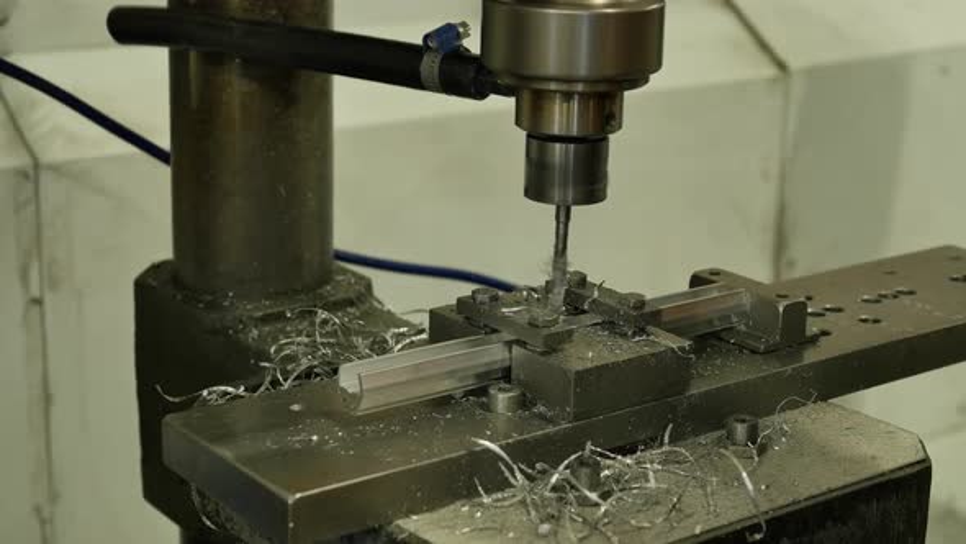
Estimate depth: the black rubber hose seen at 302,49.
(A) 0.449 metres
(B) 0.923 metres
B
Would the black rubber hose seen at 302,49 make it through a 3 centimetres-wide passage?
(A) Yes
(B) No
A
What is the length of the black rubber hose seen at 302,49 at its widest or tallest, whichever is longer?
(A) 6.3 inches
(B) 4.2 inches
A
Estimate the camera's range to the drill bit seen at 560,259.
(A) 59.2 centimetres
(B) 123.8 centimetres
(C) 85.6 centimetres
C
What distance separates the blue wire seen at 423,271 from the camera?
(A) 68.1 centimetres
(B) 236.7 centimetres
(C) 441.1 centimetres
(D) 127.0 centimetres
D
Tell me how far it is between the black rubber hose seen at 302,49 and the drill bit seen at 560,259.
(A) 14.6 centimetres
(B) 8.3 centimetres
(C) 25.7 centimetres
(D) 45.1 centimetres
A
